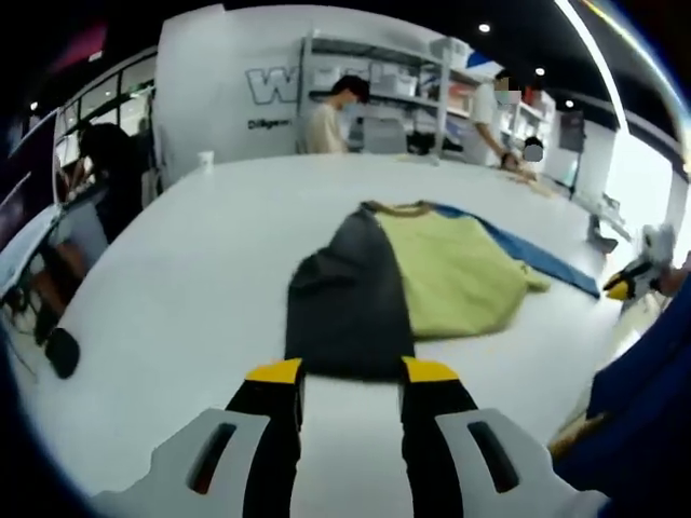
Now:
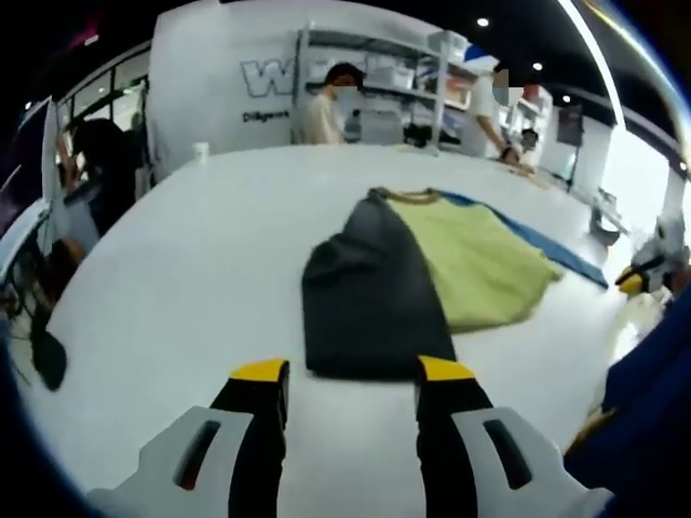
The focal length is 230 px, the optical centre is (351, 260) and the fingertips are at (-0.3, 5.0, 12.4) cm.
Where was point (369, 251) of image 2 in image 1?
[349, 265]
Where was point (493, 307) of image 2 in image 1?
[464, 320]
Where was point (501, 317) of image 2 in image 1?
[470, 329]
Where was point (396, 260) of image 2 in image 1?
[374, 274]
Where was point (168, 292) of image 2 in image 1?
[174, 298]
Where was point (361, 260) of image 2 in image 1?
[339, 274]
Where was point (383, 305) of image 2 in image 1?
[357, 316]
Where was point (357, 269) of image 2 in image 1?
[336, 282]
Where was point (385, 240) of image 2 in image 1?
[367, 254]
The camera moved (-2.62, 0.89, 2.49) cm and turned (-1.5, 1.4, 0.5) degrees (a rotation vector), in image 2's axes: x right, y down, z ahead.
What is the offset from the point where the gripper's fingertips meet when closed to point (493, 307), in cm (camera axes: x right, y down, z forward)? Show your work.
Same point in image 1: (464, 320)
Lens distortion: too large to triangulate
Depth ~ 19.2 cm
Right of the camera ~ 14.1 cm
Down from the camera ~ 4.6 cm
Offset = (right, down, depth) - fingertips = (14.1, 4.6, 19.2) - (-0.3, 5.0, 12.4) = (14.4, -0.4, 6.8) cm
Between the fingers? no
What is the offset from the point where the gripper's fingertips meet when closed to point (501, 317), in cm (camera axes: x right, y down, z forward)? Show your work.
Same point in image 1: (470, 329)
Lens distortion: too large to triangulate
Depth ~ 18.4 cm
Right of the camera ~ 14.6 cm
Down from the camera ~ 5.6 cm
Offset = (right, down, depth) - fingertips = (14.6, 5.6, 18.4) - (-0.3, 5.0, 12.4) = (14.9, 0.6, 6.0) cm
Between the fingers? no
